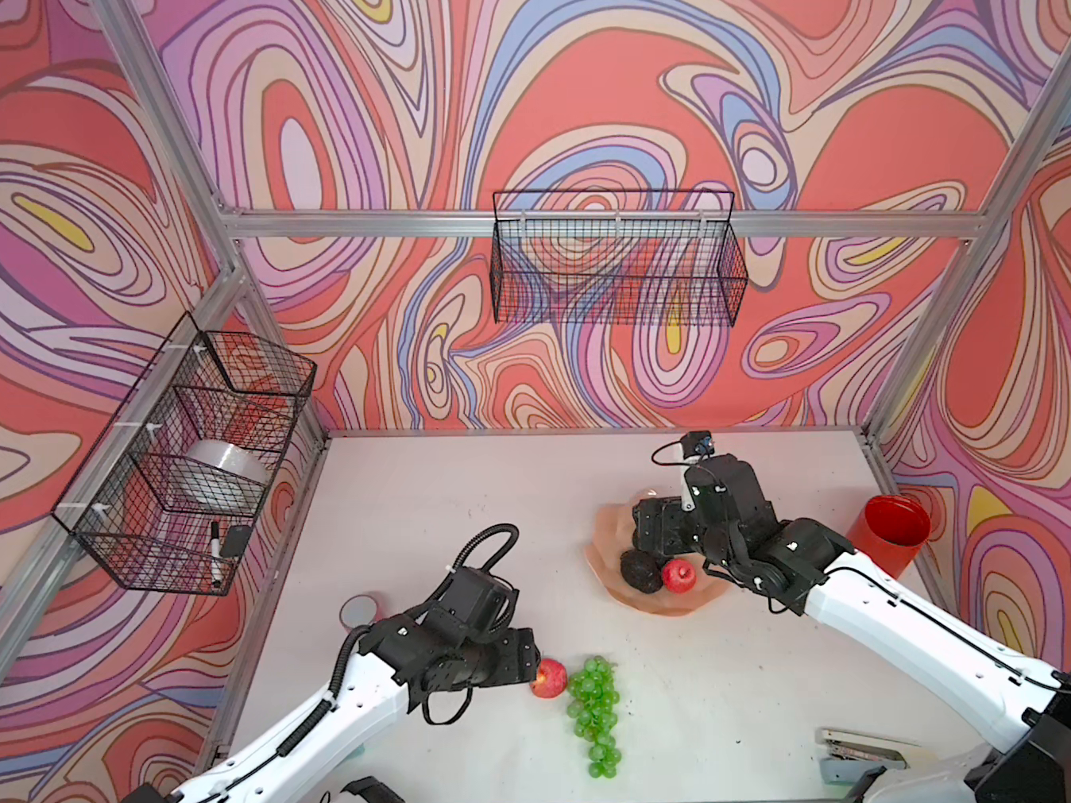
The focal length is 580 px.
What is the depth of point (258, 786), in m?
0.43
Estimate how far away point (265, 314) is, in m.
1.02
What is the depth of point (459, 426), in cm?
126.2
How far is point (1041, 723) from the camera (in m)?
0.41
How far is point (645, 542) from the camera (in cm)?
72.3
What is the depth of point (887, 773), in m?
0.67
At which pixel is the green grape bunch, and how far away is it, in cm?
(592, 689), 82.2 cm
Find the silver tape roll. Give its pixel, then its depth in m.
(215, 476), 0.712 m
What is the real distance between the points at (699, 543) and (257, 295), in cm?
85.5
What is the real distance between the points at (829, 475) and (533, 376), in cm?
63.0
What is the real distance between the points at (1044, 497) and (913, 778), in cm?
48.9
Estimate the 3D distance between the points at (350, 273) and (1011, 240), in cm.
107.0
